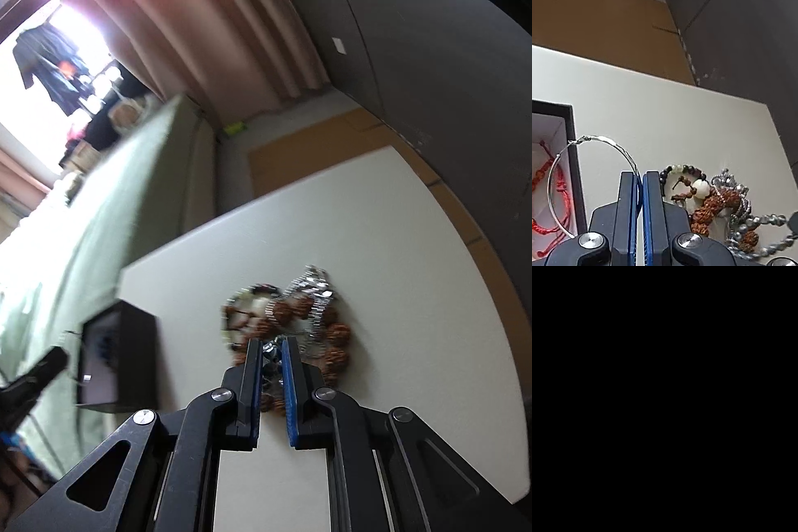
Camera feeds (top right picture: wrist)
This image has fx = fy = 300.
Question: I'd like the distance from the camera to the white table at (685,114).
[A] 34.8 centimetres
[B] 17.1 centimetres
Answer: A

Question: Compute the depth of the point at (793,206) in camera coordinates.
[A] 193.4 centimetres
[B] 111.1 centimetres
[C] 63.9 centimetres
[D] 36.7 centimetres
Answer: D

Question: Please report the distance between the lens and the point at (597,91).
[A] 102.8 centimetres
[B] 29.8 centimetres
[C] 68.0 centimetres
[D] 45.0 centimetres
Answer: B

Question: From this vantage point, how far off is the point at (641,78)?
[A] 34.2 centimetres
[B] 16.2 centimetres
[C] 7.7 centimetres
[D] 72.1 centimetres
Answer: A

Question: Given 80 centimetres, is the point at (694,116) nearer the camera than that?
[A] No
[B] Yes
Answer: B

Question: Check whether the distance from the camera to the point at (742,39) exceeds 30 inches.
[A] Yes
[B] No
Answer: A

